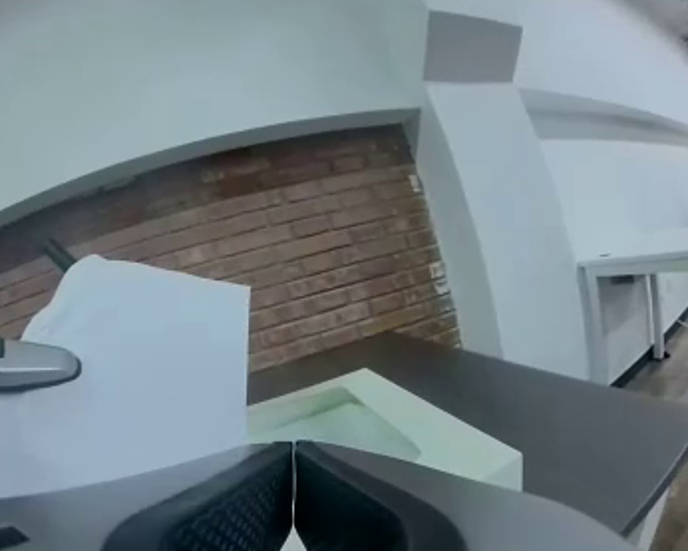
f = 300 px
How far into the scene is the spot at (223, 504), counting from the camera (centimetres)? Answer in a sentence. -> The spot at (223, 504) sits about 6.1 cm away.
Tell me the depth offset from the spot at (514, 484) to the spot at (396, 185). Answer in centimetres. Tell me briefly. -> 81.3 cm behind.
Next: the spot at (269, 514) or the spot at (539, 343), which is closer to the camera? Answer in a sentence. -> The spot at (269, 514) is nearer.
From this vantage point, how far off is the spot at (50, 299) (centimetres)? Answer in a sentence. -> Its depth is about 67.3 cm.
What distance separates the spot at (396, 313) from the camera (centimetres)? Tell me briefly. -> Estimated at 97.4 cm.
